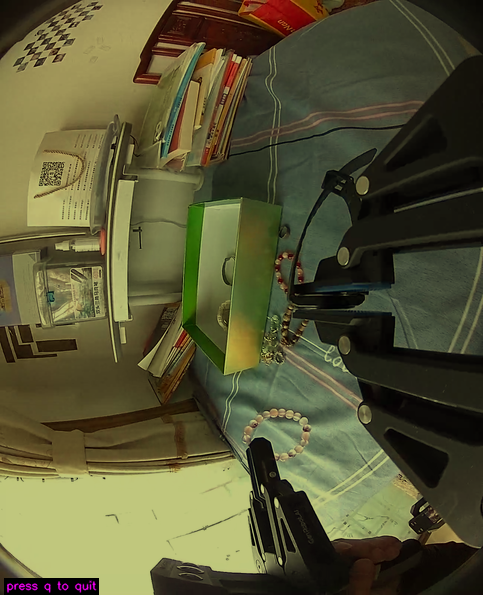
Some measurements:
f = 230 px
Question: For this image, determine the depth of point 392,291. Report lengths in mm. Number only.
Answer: 198

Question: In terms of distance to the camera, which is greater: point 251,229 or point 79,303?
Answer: point 79,303

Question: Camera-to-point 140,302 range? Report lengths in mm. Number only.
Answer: 592

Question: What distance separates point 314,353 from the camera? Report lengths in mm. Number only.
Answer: 296

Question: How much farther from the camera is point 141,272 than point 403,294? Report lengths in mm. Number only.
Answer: 448

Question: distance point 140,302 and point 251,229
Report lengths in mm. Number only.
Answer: 423

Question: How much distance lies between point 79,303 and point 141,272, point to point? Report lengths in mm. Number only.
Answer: 238

